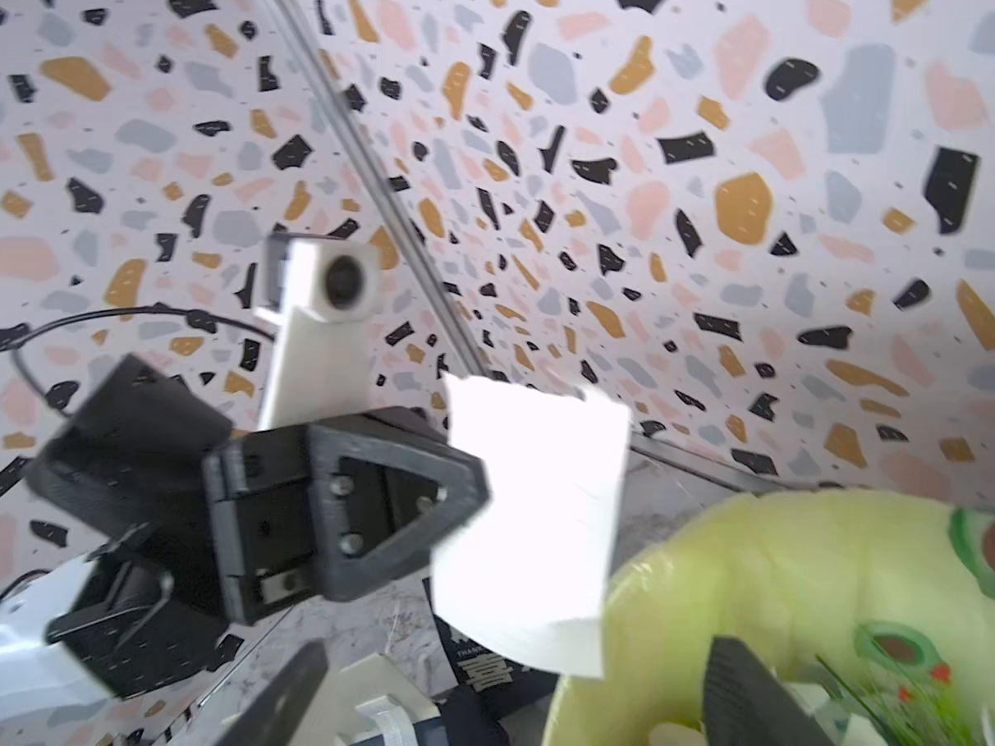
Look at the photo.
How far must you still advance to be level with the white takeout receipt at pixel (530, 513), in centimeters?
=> 6.8
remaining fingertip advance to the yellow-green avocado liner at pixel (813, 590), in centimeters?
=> 16.3
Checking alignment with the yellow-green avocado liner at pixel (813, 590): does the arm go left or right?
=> right
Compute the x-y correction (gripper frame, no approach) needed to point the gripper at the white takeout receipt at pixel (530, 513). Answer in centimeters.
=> 0.1 right, 2.7 down
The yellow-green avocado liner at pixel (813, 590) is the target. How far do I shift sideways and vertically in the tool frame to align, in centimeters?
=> 16.3 right, 16.3 down
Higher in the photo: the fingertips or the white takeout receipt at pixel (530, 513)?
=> the white takeout receipt at pixel (530, 513)
